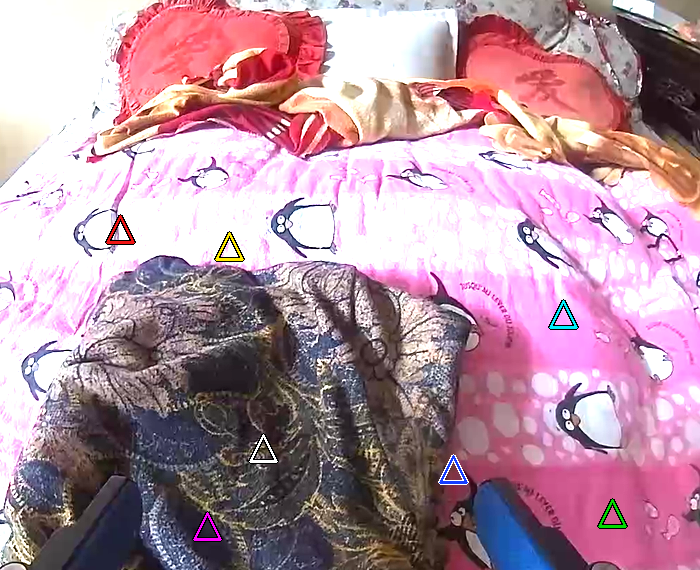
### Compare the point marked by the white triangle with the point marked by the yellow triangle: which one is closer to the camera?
the point marked by the white triangle

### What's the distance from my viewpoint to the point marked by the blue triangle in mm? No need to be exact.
about 217 millimeters

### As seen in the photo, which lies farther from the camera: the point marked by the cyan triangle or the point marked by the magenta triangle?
the point marked by the cyan triangle

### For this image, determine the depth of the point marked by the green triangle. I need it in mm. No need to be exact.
about 193 millimeters

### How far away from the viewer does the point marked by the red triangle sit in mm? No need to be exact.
about 343 millimeters

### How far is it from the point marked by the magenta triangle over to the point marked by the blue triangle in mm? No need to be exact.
about 134 millimeters

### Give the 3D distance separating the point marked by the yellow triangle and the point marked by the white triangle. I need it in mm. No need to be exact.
about 183 millimeters

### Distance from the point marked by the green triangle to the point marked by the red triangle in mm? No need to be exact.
about 432 millimeters

